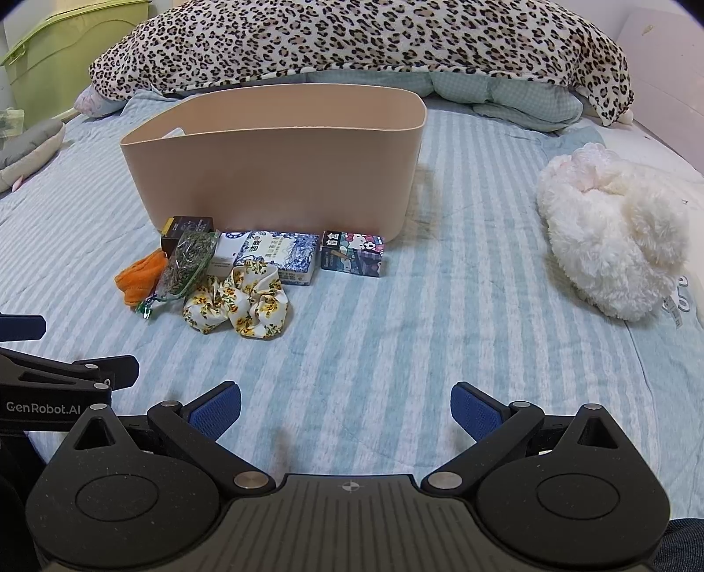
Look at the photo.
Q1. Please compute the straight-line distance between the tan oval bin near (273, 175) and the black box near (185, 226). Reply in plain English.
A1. The straight-line distance between the tan oval bin near (273, 175) and the black box near (185, 226) is 3.6 inches.

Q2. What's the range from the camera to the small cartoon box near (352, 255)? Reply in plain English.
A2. Looking through the camera, the small cartoon box near (352, 255) is about 10.5 inches away.

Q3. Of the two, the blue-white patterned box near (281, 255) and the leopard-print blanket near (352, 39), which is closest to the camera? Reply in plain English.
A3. In this photo, of the blue-white patterned box near (281, 255) and the leopard-print blanket near (352, 39), the one closer to the camera is the blue-white patterned box.

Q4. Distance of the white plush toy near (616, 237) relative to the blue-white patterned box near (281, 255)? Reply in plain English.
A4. The distance of the blue-white patterned box near (281, 255) from the white plush toy near (616, 237) is about 11.6 inches.

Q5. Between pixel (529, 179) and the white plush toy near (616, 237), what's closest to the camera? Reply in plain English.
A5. In the depth comparison of pixel (529, 179) and the white plush toy near (616, 237), the closer one is the white plush toy near (616, 237).

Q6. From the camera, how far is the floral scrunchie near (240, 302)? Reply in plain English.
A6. The floral scrunchie near (240, 302) is at a depth of 8.8 inches.

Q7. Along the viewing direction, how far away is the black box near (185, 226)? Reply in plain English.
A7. By my estimate, the black box near (185, 226) is 10.1 inches from the camera.

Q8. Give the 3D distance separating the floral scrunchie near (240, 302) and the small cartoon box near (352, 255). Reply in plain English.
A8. The real-world distance between the floral scrunchie near (240, 302) and the small cartoon box near (352, 255) is approximately 3.9 inches.

